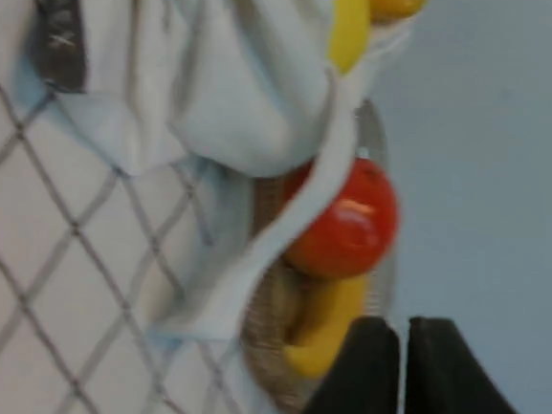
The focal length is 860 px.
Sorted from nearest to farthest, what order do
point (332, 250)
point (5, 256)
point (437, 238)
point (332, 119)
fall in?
point (5, 256) < point (332, 119) < point (332, 250) < point (437, 238)

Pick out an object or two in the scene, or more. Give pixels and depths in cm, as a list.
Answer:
- bag [204, 21]: 35.4 cm

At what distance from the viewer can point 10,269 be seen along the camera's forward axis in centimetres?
30.8

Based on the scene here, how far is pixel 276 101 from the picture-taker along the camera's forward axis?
371 millimetres

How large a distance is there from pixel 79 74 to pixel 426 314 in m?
0.549

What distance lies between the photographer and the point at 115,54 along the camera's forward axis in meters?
0.322

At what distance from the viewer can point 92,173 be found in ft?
1.151

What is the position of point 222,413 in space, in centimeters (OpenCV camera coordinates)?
(-2.8, 11.0, 47.5)

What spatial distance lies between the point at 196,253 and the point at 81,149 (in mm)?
101

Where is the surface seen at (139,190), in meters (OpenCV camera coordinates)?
(-0.058, -0.007, 0.384)

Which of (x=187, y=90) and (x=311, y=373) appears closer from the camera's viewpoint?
(x=187, y=90)

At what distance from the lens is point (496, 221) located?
27.54 inches

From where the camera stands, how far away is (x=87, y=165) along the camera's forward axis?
34.8 cm

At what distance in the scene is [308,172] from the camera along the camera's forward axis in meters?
0.405

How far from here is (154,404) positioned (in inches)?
15.85

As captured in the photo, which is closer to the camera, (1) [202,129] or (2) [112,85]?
(2) [112,85]

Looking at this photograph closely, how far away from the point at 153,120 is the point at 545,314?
49.8cm

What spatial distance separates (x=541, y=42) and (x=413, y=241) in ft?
0.723
